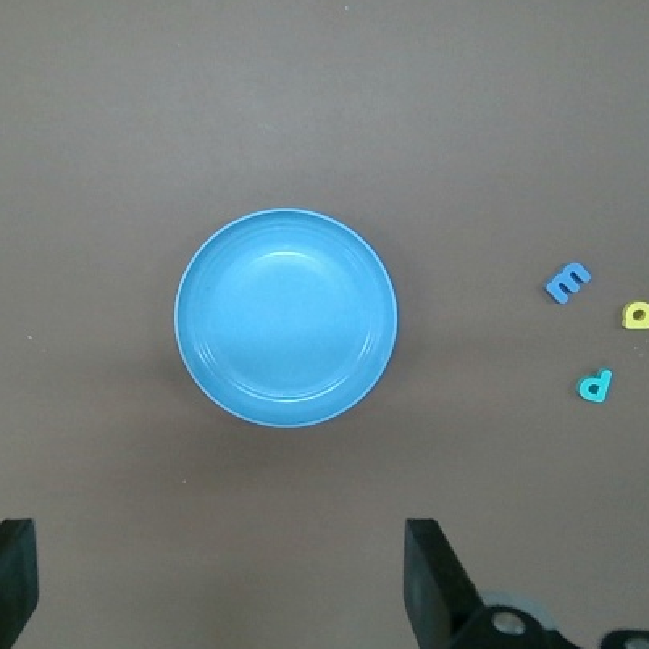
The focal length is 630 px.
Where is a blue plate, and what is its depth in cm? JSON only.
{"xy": [286, 317], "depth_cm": 57.2}
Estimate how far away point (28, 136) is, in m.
0.564
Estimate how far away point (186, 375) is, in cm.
58.9
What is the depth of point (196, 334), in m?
0.569
